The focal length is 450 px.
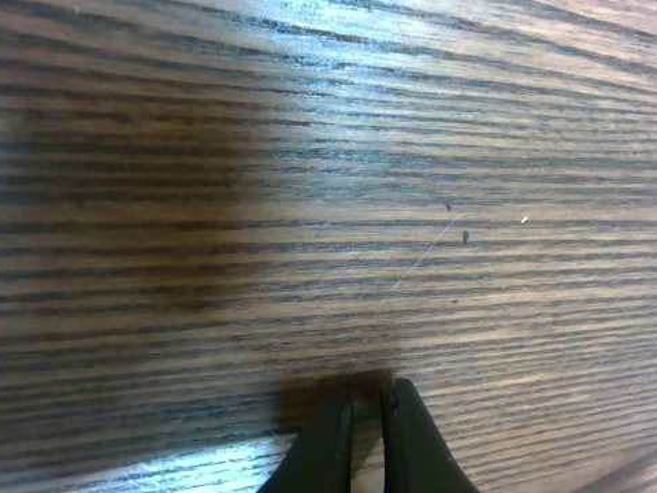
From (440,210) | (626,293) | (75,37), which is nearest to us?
(75,37)

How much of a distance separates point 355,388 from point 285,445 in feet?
0.064

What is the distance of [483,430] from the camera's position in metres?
0.110

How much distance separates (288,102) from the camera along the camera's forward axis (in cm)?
7.6

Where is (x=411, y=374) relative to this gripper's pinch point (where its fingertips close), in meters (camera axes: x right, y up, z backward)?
(0.013, 0.005, -0.004)

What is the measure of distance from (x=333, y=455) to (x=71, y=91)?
6.6 centimetres

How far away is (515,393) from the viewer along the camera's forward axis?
0.358 ft

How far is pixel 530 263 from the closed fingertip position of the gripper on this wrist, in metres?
0.050

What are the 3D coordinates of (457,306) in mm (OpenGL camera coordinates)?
(29, -13, -97)

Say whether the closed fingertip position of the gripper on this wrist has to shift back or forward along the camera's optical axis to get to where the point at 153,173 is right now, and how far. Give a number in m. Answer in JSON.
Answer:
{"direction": "back", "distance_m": 0.021}

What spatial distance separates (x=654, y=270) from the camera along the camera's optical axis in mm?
109

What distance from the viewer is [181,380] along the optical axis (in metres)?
0.086

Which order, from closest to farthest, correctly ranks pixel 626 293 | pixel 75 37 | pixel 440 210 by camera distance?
pixel 75 37 < pixel 440 210 < pixel 626 293

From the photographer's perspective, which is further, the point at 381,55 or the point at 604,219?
the point at 604,219

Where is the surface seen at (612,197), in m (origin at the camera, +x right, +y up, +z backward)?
(0.066, 0.011, -0.099)

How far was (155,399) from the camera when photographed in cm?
8.6

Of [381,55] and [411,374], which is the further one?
[411,374]

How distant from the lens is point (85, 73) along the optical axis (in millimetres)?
68

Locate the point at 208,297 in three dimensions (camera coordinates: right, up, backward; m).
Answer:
(-0.022, -0.009, -0.082)

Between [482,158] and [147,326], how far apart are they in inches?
2.80

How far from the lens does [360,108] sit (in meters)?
0.079

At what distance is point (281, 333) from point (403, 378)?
29mm

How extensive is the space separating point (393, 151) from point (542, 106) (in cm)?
3.4

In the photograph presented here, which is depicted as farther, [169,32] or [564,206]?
[564,206]

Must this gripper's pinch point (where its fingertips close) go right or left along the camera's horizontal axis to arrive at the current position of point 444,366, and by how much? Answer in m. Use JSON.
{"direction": "right", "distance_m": 0.021}

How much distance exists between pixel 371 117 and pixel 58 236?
0.182ft

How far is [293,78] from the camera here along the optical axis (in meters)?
0.075
